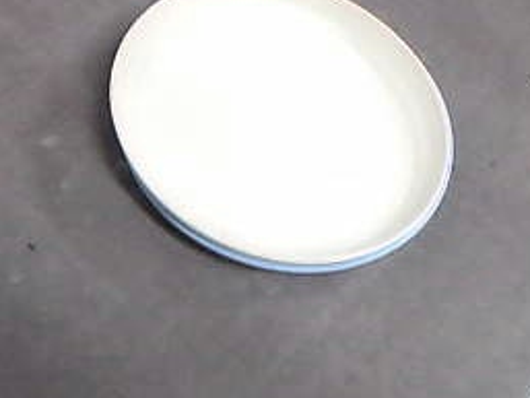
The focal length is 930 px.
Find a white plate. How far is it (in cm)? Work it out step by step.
Location: (283, 128)
Endpoints: (114, 69), (447, 180)
Size in the image = √((447 - 114)² + (180 - 69)²) = 351 px
Actual size ≈ 20.2 cm
Distance = focal length × actual size / size in the image = 930 × 20.2 / 351 = 53.5 cm
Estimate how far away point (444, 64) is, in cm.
63.2
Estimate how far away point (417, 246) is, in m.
0.56
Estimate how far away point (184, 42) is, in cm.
56.9
